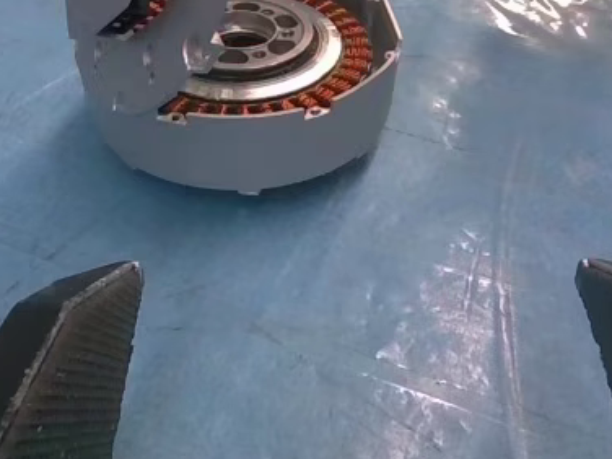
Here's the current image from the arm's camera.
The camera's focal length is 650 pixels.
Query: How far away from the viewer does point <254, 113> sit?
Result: 6.6 in
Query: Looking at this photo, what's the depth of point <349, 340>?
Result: 6.0 in
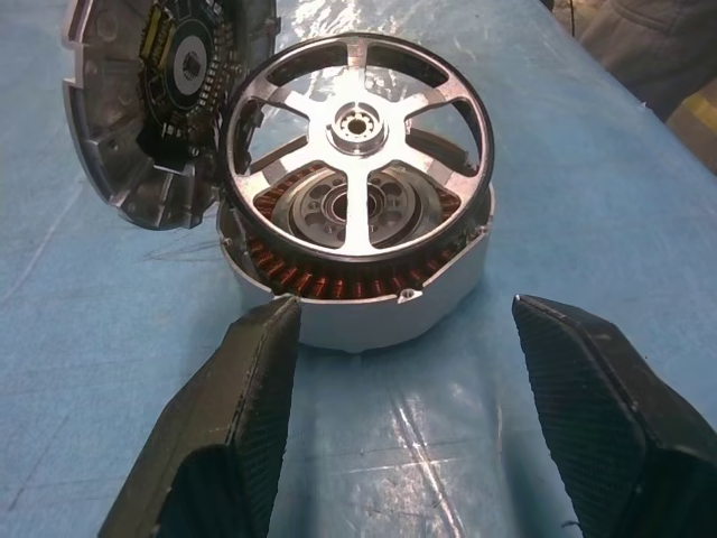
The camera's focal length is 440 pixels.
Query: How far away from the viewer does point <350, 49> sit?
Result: 5.6 in
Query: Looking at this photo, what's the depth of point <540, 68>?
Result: 10.7 in
